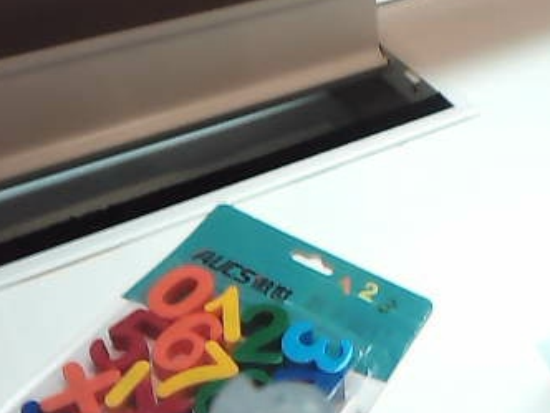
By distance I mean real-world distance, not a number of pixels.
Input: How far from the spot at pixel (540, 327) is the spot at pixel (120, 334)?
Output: 0.190 metres
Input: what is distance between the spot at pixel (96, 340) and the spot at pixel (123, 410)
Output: 0.036 metres
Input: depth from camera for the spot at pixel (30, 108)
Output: 0.446 metres
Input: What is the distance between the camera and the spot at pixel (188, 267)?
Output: 0.369 metres
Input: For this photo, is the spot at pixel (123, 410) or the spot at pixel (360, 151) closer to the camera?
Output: the spot at pixel (123, 410)
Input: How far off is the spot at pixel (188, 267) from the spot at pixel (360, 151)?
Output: 0.135 metres
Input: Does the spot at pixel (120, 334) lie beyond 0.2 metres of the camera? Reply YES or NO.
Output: YES
